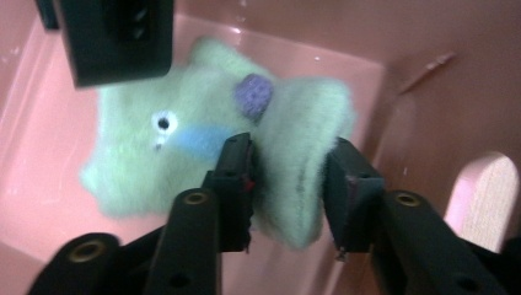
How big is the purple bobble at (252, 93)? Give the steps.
Physical size ≈ 1.7 cm
Endpoints: (243, 113), (261, 76)
Size in the image = √((261 - 243)² + (113 - 76)²) = 41 px
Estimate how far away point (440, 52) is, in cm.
11.1
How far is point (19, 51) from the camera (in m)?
0.177
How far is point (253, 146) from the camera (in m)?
0.100
